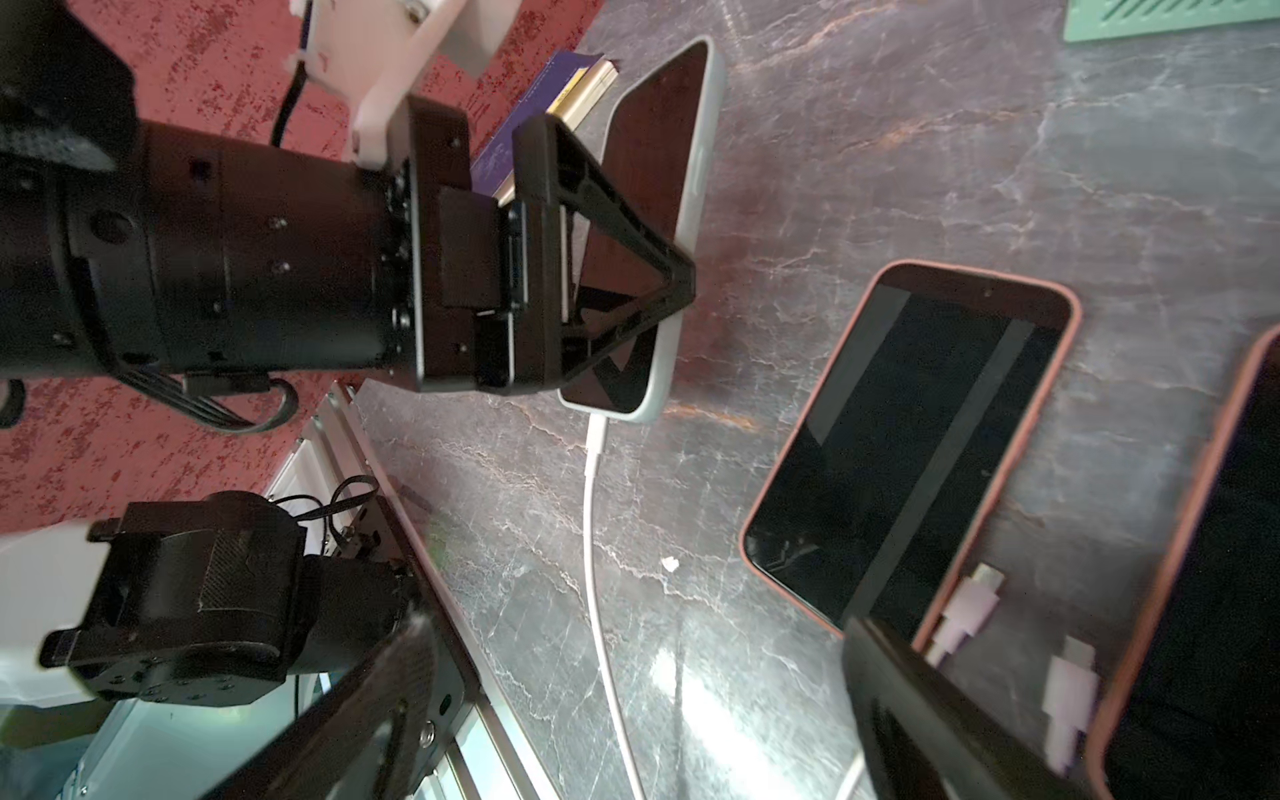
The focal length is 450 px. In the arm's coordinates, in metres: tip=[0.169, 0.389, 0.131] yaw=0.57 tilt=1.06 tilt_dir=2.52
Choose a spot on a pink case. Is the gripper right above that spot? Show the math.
Pink case: pixel (901, 443)
Where the gripper would land: (795, 649)
Gap right in the picture ~ 0.055 m
Gap up in the picture ~ 0.069 m
Picture right, in the arm's axes = (cos(yaw), sin(yaw)) = (cos(0.57), sin(0.57)) = (0.842, 0.540)
Picture up, in the arm's axes = (-sin(yaw), cos(yaw)) = (-0.540, 0.842)
Move = gap right * picture right + gap up * picture up = 0.055 * (0.842, 0.540) + 0.069 * (-0.540, 0.842) = (0.009, 0.088) m
New position = tip + move = (0.169, 0.389) + (0.009, 0.088) = (0.178, 0.477) m
Distance to move = sqrt(0.009**2 + 0.088**2) = 0.088 m
Lined up (within 0.02 m)? 0.088 >= 0.02, so no
